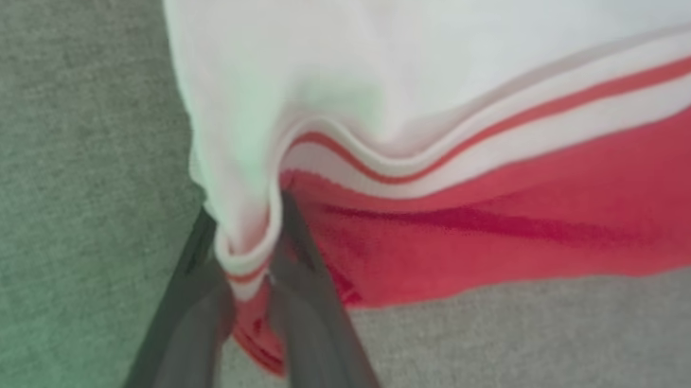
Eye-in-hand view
<question>i need the depth for pixel column 492, row 347
[A] 1.5 inches
[B] 8.7 inches
[C] 4.8 inches
[D] 2.7 inches</question>
<answer>[C]</answer>
<question>How far is pixel column 178, row 108 from me, looking through this camera?
[A] 2.9 inches
[B] 1.0 inches
[C] 1.7 inches
[D] 0.6 inches</question>
<answer>[A]</answer>
<question>How far apart are pixel column 178, row 108 and pixel column 594, row 220 in real space, point to point?
[A] 3.7 inches
[B] 1.7 inches</question>
<answer>[A]</answer>
<question>Which of pixel column 335, row 87 and pixel column 594, row 220 is at the greater distance from the camera?
[A] pixel column 594, row 220
[B] pixel column 335, row 87</question>
<answer>[A]</answer>
<question>Pixel column 132, row 320 is how far from the camera?
[A] 24.6 inches
[B] 12.7 inches
[C] 3.4 inches
[D] 6.6 inches</question>
<answer>[C]</answer>
<question>What's the depth of pixel column 62, row 360 in this frame?
[A] 10.3 inches
[B] 3.4 inches
[C] 1.9 inches
[D] 5.9 inches</question>
<answer>[B]</answer>
